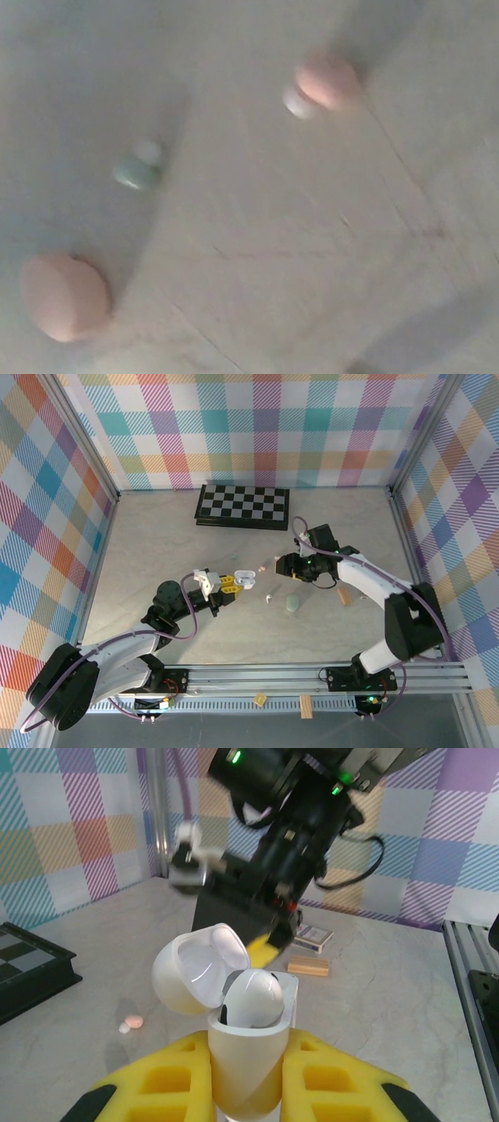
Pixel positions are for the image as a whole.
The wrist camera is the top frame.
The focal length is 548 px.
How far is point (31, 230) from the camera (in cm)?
34.0
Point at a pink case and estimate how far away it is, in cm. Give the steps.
Pixel: (66, 297)
Opposite edges: (58, 254), (76, 341)
Size in the image = √((76 − 58)² + (341 − 254)²) = 89 px
Physical size ≈ 4.7 cm
Distance = focal length × physical size / size in the image = 548 × 4.7 / 89 = 28.9 cm
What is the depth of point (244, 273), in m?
0.228
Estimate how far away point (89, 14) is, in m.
0.274
